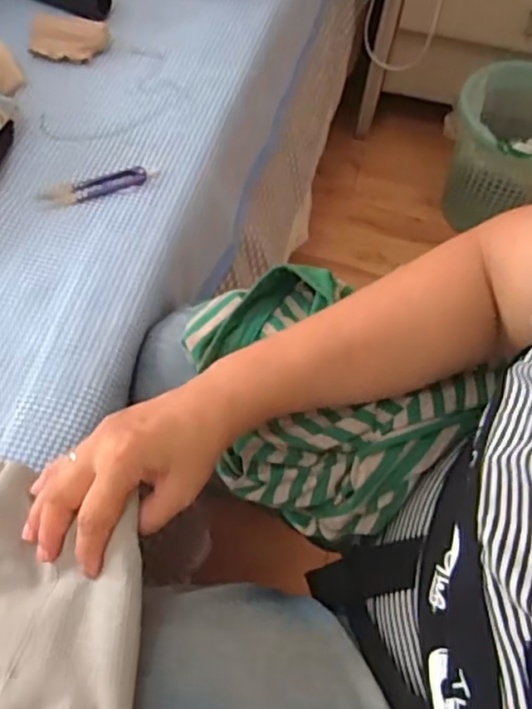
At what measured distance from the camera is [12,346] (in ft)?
1.69

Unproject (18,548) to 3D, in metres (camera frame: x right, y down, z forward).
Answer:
(-0.161, 0.127, 0.410)

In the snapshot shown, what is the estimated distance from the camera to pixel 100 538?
14.74 inches

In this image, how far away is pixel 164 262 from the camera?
0.60m

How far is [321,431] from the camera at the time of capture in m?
0.45

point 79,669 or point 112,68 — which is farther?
point 112,68

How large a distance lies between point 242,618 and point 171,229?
0.35 metres

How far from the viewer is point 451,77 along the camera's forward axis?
1226mm

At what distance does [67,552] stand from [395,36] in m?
1.07

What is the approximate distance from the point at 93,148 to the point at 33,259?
140 millimetres

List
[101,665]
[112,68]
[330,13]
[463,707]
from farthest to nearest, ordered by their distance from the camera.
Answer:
[330,13] > [112,68] > [101,665] > [463,707]

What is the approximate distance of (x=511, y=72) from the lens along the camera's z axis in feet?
3.69

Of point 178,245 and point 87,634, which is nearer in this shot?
point 87,634

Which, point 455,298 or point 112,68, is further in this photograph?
point 112,68

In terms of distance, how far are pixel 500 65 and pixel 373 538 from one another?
0.97 metres

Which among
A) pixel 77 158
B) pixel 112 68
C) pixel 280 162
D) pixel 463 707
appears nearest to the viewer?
pixel 463 707

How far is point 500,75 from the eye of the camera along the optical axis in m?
1.13

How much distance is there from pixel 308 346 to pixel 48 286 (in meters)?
0.26

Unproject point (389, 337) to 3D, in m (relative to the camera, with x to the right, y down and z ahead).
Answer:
(0.080, -0.010, 0.421)

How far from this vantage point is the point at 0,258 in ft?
1.77

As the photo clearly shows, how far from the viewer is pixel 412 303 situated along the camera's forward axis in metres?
0.42

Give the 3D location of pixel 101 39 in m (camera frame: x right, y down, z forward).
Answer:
(-0.175, -0.333, 0.683)

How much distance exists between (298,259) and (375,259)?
0.531 feet
